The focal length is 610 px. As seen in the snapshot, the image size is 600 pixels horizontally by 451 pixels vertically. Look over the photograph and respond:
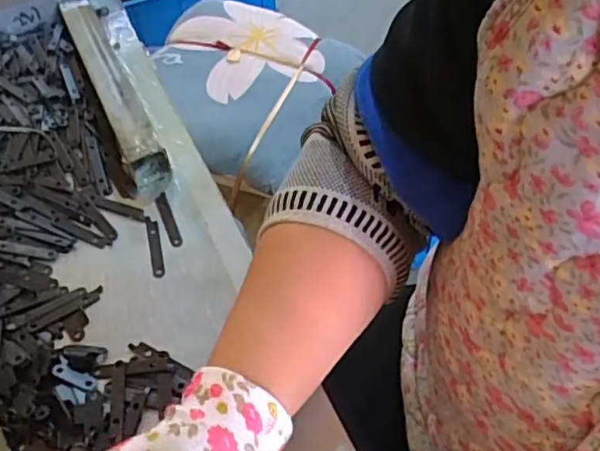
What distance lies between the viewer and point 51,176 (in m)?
0.50

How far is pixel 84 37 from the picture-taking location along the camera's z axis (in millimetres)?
565

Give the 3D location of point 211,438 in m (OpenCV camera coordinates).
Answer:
(-0.038, 0.091, 0.260)

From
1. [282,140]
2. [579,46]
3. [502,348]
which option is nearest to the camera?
[579,46]

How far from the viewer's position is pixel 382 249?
35.1cm

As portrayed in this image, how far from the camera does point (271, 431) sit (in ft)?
0.91

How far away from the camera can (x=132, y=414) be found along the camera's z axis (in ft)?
1.22

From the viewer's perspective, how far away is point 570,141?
21.9cm

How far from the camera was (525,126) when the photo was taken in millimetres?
231

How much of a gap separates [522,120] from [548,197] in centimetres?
3.1

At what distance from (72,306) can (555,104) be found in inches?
13.24

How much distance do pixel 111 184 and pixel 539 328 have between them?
0.35 m

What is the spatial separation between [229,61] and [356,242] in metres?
0.68

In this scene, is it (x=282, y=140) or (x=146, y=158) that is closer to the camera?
(x=146, y=158)

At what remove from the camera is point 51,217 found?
1.537 feet

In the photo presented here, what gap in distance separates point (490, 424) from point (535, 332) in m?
0.07

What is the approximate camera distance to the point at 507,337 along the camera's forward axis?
11.05 inches

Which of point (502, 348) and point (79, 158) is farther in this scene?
point (79, 158)

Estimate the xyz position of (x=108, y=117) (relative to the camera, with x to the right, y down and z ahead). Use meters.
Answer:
(-0.158, -0.089, 0.502)

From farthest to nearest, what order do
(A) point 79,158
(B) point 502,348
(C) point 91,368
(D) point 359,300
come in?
(A) point 79,158 → (C) point 91,368 → (D) point 359,300 → (B) point 502,348

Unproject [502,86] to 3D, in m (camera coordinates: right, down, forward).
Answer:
(0.079, -0.054, 0.234)

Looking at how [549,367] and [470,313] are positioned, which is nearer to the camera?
[549,367]

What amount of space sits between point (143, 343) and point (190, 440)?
0.511 ft
